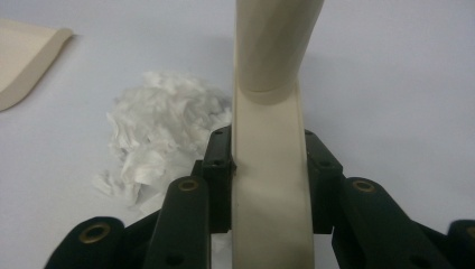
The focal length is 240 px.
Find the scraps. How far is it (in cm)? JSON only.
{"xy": [163, 128], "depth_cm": 14.6}
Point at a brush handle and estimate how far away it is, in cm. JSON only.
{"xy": [271, 139], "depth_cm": 9.0}
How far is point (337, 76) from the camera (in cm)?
20.3
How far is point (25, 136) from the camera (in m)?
0.194
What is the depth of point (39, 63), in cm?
21.4
